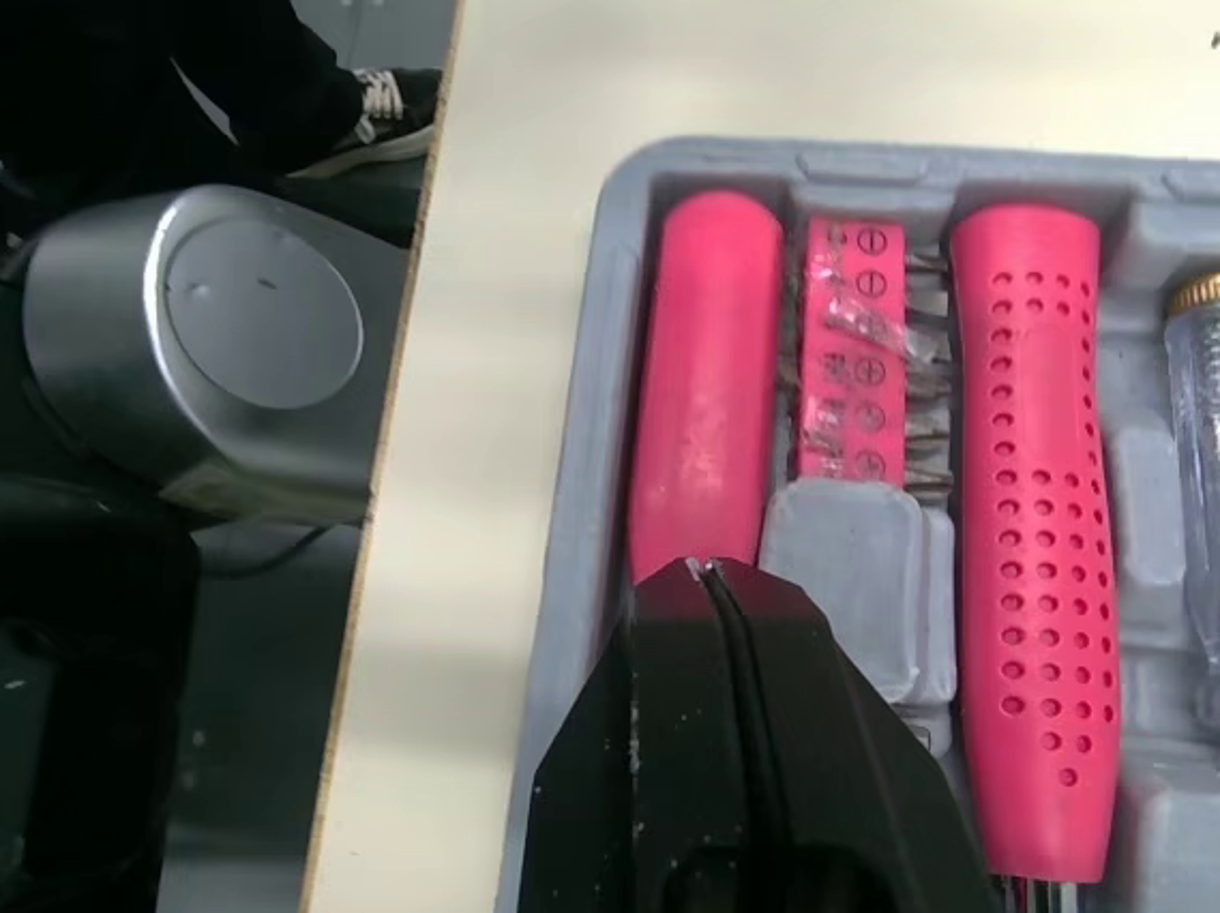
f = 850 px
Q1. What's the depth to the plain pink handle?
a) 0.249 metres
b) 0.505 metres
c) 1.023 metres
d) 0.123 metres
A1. d

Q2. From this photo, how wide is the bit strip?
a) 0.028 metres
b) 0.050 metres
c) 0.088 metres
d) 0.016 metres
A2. d

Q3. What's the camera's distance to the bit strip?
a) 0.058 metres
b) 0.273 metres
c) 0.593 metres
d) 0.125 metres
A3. d

